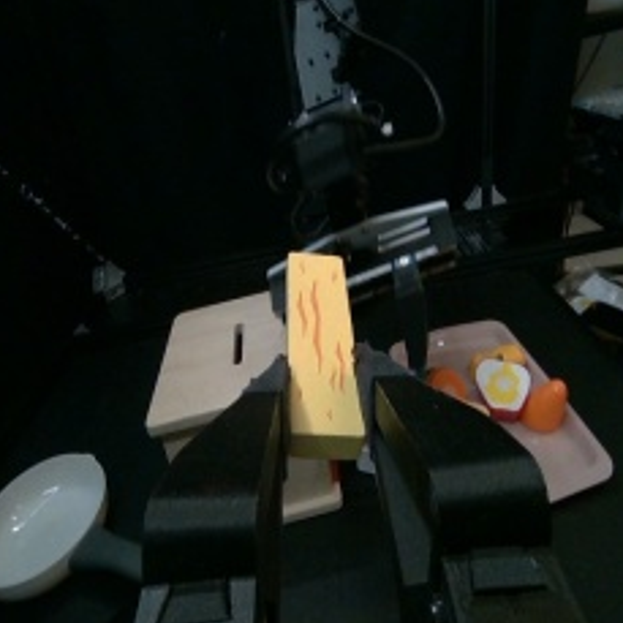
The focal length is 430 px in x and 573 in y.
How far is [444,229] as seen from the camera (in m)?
0.315

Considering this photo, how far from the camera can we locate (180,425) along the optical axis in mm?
349

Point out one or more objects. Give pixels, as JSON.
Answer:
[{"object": "white bowl", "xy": [36, 520]}, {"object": "yellow block", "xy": [319, 357]}, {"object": "halved egg", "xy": [507, 384]}, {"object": "pink tray", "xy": [586, 455]}]

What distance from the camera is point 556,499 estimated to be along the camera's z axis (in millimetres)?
368

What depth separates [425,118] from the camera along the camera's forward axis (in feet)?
2.854

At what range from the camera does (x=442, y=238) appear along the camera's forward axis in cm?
31.3
